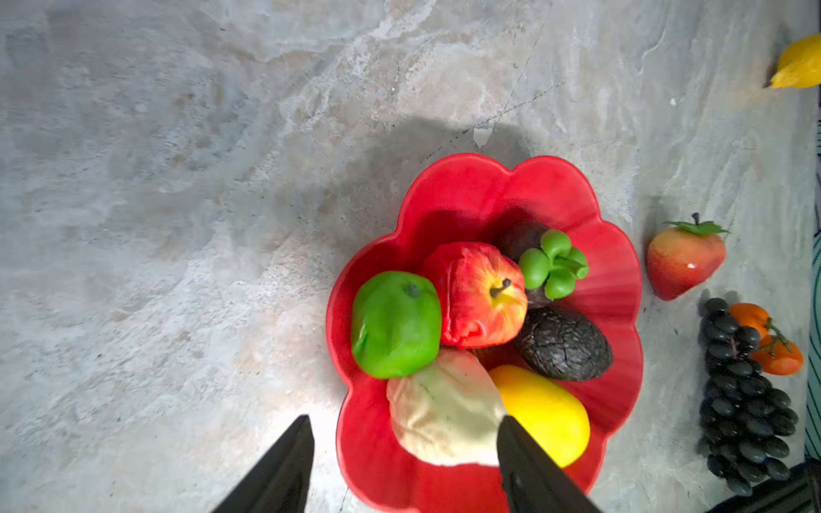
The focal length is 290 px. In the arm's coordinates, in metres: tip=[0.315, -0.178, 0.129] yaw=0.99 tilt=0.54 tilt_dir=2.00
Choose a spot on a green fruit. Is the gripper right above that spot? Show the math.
Green fruit: at (396, 324)
Going straight down, the gripper lands at: (366, 366)
Error right in the picture ≈ 0.011 m
Error up in the picture ≈ 0.023 m
Picture right, in the arm's axes = (cos(yaw), sin(yaw)) = (cos(0.99), sin(0.99)) = (0.549, 0.836)
Picture up, in the arm's axes = (-sin(yaw), cos(yaw)) = (-0.836, 0.549)
Move = error right × picture right + error up × picture up = 0.011 × (0.549, 0.836) + 0.023 × (-0.836, 0.549) = (-0.013, 0.022) m
Target = tip + move = (0.315, -0.178) + (-0.013, 0.022) = (0.302, -0.156) m
Distance to move = √((-0.013)² + 0.022²) = 0.026 m
Lined up (within 0.02 m)? 0.026 ≥ 0.02, so no
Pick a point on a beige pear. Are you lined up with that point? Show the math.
Beige pear: at (444, 408)
Going straight down, the gripper lands at: (366, 366)
Error right in the picture ≈ 0.040 m
Error up in the picture ≈ -0.022 m
Picture right, in the arm's axes = (cos(yaw), sin(yaw)) = (cos(0.99), sin(0.99)) = (0.549, 0.836)
Picture up, in the arm's axes = (-sin(yaw), cos(yaw)) = (-0.836, 0.549)
Move = error right × picture right + error up × picture up = 0.040 × (0.549, 0.836) + (-0.022) × (-0.836, 0.549) = (0.040, 0.021) m
Target = tip + move = (0.315, -0.178) + (0.040, 0.021) = (0.355, -0.157) m
Distance to move = √(0.040² + 0.021²) = 0.045 m
Lined up (within 0.02 m)? 0.045 ≥ 0.02, so no
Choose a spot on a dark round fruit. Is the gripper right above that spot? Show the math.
Dark round fruit: at (553, 264)
Going straight down, the gripper lands at: (366, 366)
Error right in the picture ≈ 0.125 m
Error up in the picture ≈ 0.048 m
Picture right, in the arm's axes = (cos(yaw), sin(yaw)) = (cos(0.99), sin(0.99)) = (0.549, 0.836)
Picture up, in the arm's axes = (-sin(yaw), cos(yaw)) = (-0.836, 0.549)
Move = error right × picture right + error up × picture up = 0.125 × (0.549, 0.836) + 0.048 × (-0.836, 0.549) = (0.028, 0.131) m
Target = tip + move = (0.315, -0.178) + (0.028, 0.131) = (0.343, -0.047) m
Distance to move = √(0.028² + 0.131²) = 0.134 m
Lined up (within 0.02 m)? 0.134 ≥ 0.02, so no
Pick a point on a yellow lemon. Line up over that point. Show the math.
Yellow lemon: at (544, 415)
Going straight down, the gripper lands at: (366, 366)
Error right in the picture ≈ 0.119 m
Error up in the picture ≈ -0.045 m
Picture right, in the arm's axes = (cos(yaw), sin(yaw)) = (cos(0.99), sin(0.99)) = (0.549, 0.836)
Picture up, in the arm's axes = (-sin(yaw), cos(yaw)) = (-0.836, 0.549)
Move = error right × picture right + error up × picture up = 0.119 × (0.549, 0.836) + (-0.045) × (-0.836, 0.549) = (0.103, 0.075) m
Target = tip + move = (0.315, -0.178) + (0.103, 0.075) = (0.418, -0.103) m
Distance to move = √(0.103² + 0.075²) = 0.127 m
Lined up before moving (within 0.02 m)? 0.127 ≥ 0.02, so no
